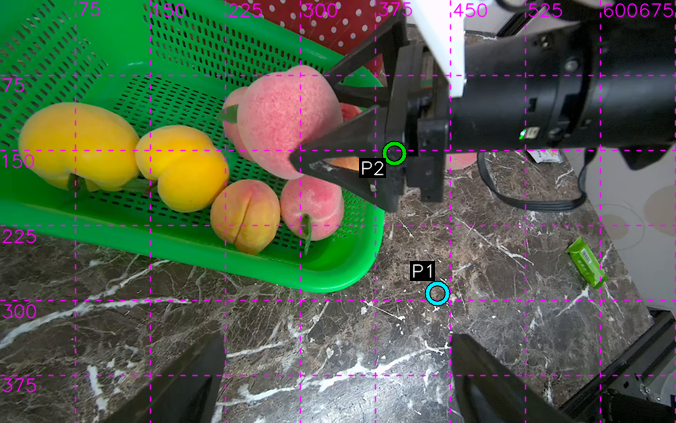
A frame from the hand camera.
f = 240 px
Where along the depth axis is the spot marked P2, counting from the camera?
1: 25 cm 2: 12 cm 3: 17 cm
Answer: 2
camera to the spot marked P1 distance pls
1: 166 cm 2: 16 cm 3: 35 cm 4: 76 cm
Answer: 3
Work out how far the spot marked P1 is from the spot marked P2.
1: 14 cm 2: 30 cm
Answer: 2
